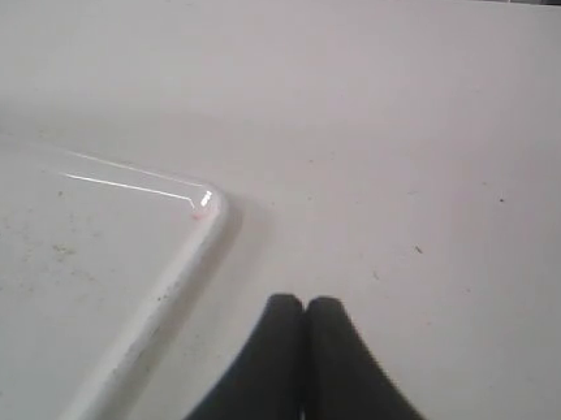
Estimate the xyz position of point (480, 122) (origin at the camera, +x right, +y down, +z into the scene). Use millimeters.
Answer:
(152, -66, 481)

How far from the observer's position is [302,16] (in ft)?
2.070

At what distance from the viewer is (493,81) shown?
534 millimetres

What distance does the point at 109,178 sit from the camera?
40.8 centimetres

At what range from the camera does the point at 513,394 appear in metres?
0.296

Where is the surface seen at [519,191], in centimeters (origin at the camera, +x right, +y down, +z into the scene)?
(15.7, -1.2, 41.6)

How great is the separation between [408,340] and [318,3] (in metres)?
0.439

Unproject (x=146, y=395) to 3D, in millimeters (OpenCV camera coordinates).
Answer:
(-59, 82, 292)

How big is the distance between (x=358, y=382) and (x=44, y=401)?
0.238m

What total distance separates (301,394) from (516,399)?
232mm

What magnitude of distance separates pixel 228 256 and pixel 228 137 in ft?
0.402

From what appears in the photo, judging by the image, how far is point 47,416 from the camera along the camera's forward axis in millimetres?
283

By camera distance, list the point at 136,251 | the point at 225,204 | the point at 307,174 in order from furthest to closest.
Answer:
the point at 307,174, the point at 225,204, the point at 136,251

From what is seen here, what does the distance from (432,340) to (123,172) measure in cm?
21.6

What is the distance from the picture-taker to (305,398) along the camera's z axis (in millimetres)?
98

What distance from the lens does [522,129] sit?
476 mm

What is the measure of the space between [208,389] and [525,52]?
1.467 ft

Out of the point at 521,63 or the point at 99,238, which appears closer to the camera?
the point at 99,238

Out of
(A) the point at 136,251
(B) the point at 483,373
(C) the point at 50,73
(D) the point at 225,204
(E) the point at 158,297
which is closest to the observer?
(B) the point at 483,373

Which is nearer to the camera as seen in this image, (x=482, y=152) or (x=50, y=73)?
(x=482, y=152)

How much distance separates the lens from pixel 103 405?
0.938ft

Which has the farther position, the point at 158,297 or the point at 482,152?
the point at 482,152

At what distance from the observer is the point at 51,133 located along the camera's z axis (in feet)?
1.483
